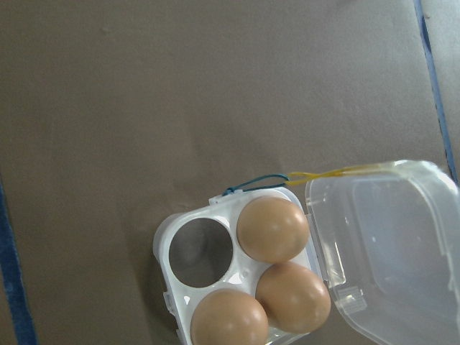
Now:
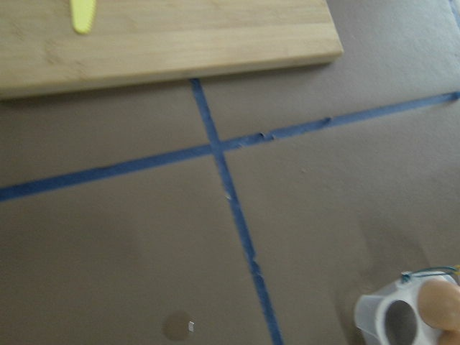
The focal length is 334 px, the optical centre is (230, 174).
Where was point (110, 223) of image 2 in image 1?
out of view
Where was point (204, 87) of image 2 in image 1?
out of view
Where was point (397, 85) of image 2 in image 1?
out of view
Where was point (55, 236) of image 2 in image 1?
out of view
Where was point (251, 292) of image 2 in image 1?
out of view
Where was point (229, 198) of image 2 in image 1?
out of view
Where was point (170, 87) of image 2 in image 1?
out of view
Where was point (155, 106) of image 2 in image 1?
out of view
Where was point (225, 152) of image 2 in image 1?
out of view
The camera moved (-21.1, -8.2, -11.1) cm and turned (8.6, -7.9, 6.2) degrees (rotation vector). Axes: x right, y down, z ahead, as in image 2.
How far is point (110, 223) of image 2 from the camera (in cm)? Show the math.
Match in image 1: out of view, so can't triangulate
Depth: about 27.8 cm
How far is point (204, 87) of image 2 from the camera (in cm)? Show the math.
Match in image 1: out of view, so can't triangulate
Depth: about 33.0 cm
